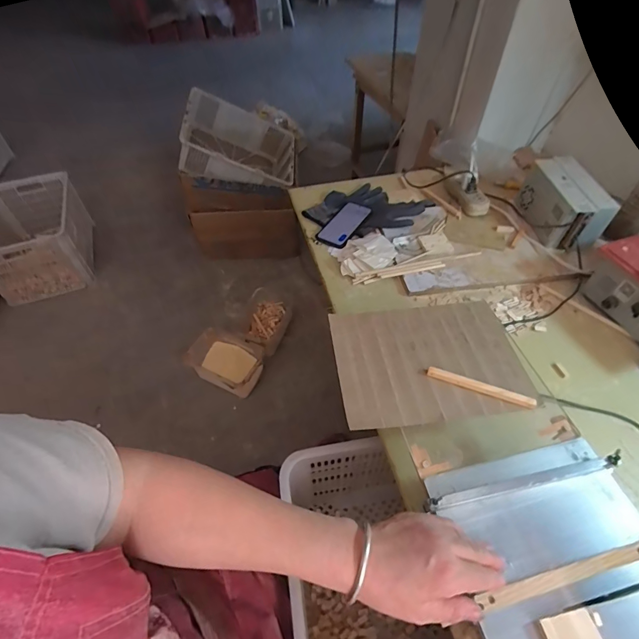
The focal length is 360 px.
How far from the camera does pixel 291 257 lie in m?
1.895

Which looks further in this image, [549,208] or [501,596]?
[549,208]

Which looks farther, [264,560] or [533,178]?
[533,178]

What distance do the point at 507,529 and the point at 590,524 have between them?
9.7 cm

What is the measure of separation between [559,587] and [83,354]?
1605 mm

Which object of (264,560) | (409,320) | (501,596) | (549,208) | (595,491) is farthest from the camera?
(549,208)

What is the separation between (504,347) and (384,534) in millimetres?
352

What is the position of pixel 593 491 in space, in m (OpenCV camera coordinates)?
(0.330, 0.208, 0.440)

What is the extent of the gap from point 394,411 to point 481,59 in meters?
1.077

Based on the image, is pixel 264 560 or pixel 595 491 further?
pixel 595 491

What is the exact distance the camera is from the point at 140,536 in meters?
0.312

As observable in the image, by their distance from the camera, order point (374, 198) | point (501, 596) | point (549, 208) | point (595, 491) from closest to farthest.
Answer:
1. point (501, 596)
2. point (595, 491)
3. point (549, 208)
4. point (374, 198)

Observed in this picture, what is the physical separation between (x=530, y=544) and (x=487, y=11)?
3.933 ft

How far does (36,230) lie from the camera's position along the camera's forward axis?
194.5cm

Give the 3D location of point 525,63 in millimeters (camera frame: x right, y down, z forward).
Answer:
(532, -662, 942)

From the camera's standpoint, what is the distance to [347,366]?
54.5cm

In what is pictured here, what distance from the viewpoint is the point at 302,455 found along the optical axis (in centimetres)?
64.8

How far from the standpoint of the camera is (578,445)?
0.477 metres

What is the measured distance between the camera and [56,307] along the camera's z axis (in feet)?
5.624

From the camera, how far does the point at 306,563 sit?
329 millimetres

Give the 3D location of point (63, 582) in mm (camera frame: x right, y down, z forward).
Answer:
(-138, 142, 197)

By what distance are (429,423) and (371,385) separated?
94mm

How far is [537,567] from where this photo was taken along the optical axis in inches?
15.37
